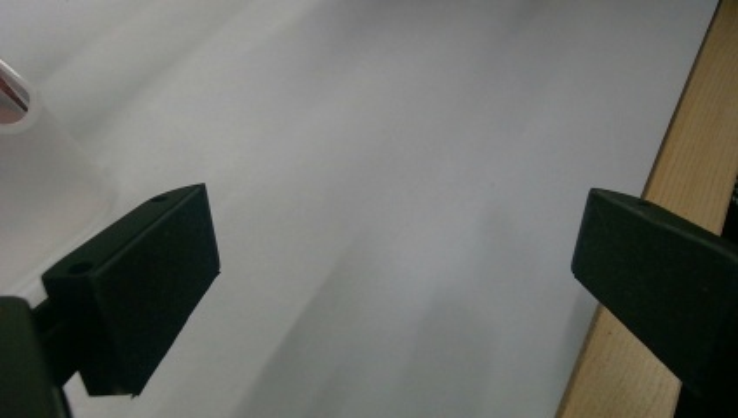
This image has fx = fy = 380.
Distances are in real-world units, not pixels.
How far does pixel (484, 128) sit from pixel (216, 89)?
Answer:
They're about 139 millimetres apart.
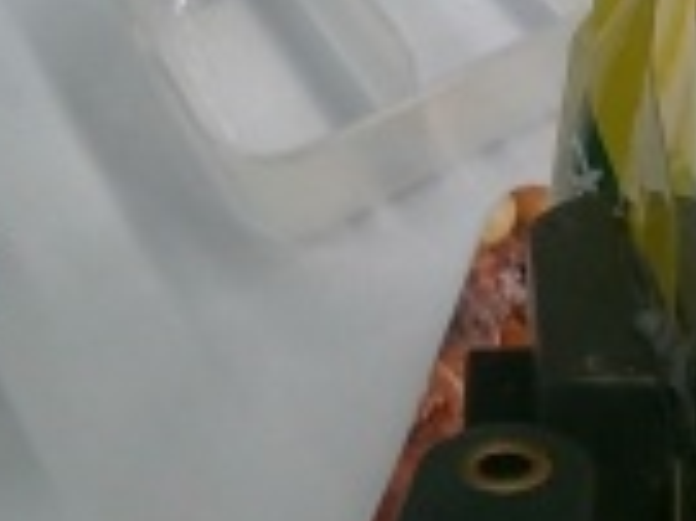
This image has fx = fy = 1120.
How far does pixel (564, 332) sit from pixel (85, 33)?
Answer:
They're about 378 millimetres apart.
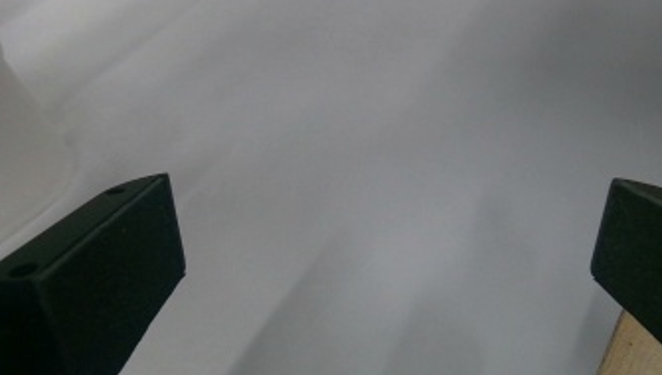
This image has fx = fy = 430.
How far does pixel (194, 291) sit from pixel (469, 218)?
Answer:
They're about 94 millimetres apart.
